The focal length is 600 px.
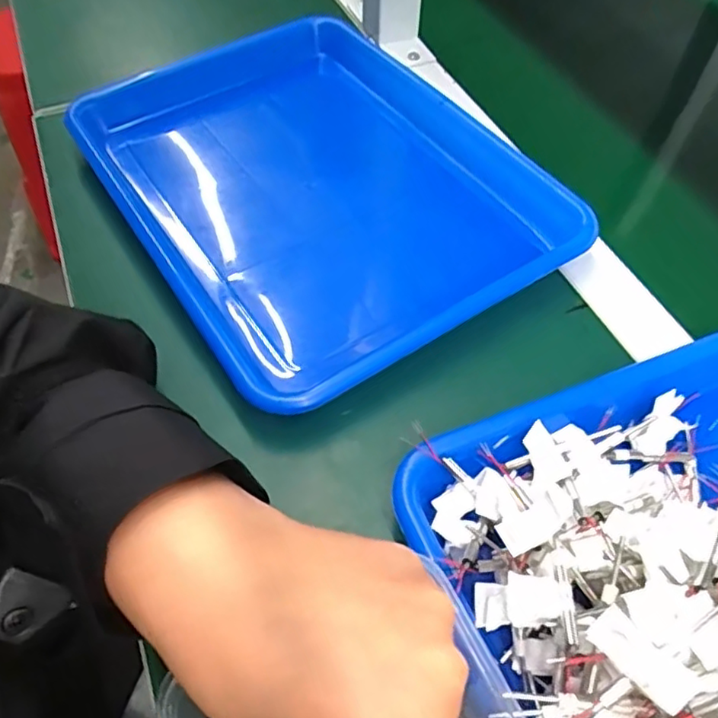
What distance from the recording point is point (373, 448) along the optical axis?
323mm

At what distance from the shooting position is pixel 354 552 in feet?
0.652

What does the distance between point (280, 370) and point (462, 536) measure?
0.487 ft

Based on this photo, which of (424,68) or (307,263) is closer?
(307,263)

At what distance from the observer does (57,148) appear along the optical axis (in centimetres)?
50.0

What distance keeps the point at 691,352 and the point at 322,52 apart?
1.272 feet

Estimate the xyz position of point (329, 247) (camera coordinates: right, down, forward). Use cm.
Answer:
(-2.0, -7.6, 40.9)

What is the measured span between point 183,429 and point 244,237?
0.205 m

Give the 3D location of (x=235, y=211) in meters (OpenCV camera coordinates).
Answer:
(-0.087, -0.104, 0.422)

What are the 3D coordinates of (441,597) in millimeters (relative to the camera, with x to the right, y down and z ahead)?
(27, 76, 193)

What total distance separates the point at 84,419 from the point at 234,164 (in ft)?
0.917

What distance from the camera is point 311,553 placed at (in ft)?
0.635

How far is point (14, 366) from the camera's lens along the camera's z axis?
10.27 inches

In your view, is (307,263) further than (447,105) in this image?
No

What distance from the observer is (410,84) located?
0.459m

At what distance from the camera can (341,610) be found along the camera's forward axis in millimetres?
179

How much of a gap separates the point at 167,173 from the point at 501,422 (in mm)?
308

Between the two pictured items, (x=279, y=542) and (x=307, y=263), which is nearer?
(x=279, y=542)

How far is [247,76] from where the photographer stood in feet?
1.647

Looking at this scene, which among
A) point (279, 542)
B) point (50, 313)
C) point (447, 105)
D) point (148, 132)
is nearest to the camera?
point (279, 542)

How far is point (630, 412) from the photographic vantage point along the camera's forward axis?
0.314 metres

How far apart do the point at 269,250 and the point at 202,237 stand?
0.178ft

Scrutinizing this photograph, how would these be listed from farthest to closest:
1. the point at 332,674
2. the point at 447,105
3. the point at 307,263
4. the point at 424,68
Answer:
the point at 424,68 → the point at 447,105 → the point at 307,263 → the point at 332,674
